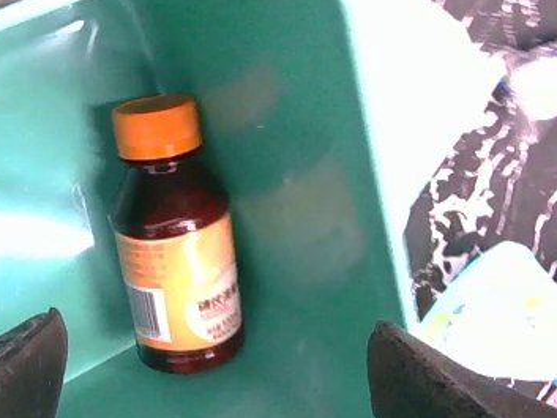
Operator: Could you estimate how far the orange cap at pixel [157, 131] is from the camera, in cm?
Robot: It's roughly 20.5 cm from the lens.
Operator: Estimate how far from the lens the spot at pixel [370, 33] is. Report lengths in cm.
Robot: Maybe 24.6 cm.
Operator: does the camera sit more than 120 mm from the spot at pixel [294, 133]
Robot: Yes.
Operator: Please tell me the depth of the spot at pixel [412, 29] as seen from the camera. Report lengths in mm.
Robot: Estimated at 257 mm.
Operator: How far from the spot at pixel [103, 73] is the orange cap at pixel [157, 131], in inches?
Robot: My estimate is 1.5 in.
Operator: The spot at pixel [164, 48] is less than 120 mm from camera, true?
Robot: No.
